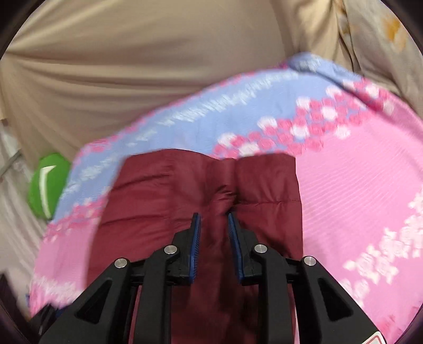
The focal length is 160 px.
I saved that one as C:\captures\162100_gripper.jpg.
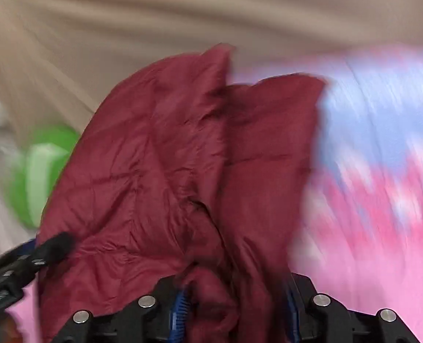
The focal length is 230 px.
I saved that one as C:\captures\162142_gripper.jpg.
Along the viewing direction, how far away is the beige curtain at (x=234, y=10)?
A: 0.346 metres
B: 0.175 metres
A
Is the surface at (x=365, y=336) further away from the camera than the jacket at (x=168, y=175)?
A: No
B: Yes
A
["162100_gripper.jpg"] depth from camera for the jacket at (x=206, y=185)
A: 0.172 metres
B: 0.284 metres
A
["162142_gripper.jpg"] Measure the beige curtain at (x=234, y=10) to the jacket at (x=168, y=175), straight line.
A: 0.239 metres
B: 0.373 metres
B
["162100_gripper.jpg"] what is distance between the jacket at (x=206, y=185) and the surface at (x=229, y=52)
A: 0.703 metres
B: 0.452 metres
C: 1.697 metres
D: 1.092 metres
B
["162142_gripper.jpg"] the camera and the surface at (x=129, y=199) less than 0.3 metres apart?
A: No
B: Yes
B
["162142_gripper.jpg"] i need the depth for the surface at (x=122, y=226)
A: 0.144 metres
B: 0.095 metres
A
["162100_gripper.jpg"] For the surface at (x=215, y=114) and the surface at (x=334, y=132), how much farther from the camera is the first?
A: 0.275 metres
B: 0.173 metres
B
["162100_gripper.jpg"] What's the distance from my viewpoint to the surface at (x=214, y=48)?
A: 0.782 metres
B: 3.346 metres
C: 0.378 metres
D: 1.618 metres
C
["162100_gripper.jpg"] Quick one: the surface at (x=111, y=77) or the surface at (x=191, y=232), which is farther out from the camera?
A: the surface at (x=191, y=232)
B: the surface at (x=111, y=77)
B
